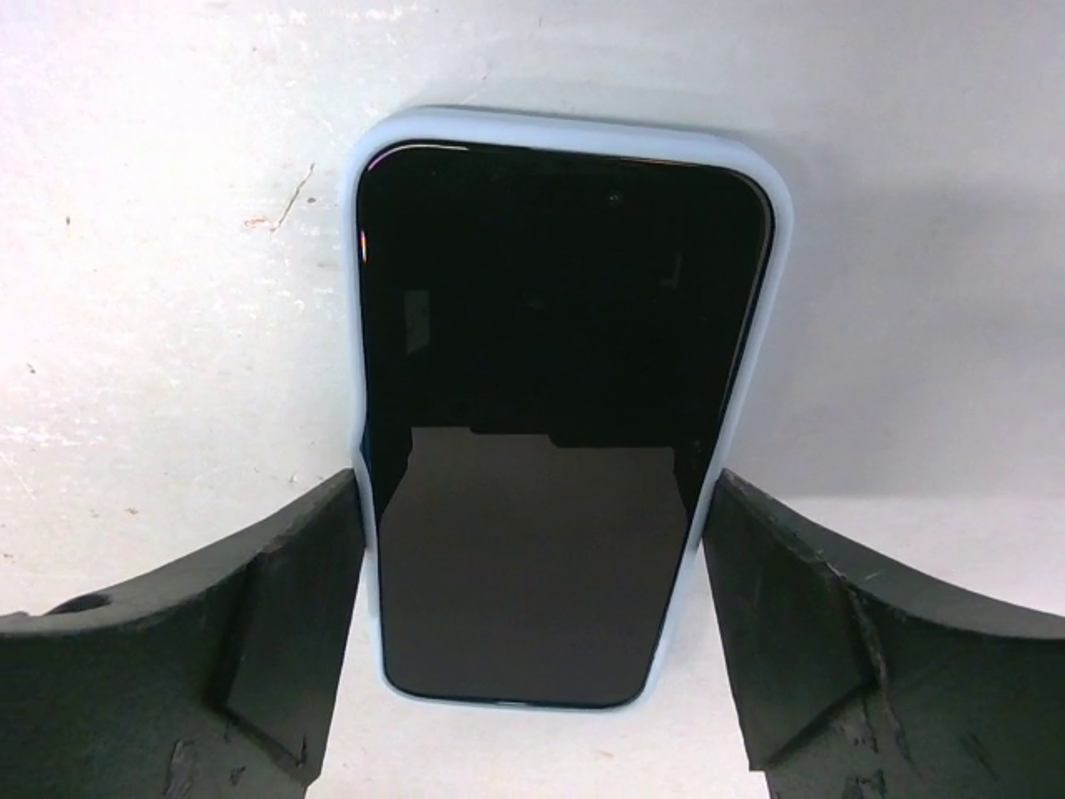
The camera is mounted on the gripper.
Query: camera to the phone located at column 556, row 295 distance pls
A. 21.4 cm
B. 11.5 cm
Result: B
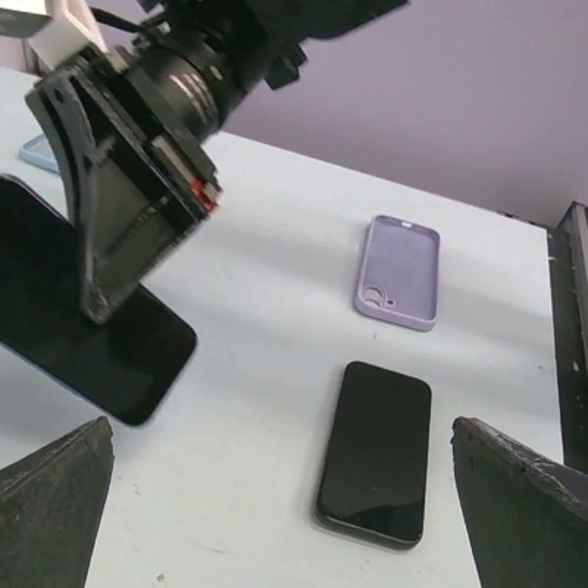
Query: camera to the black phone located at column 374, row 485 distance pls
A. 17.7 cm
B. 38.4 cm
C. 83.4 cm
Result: B
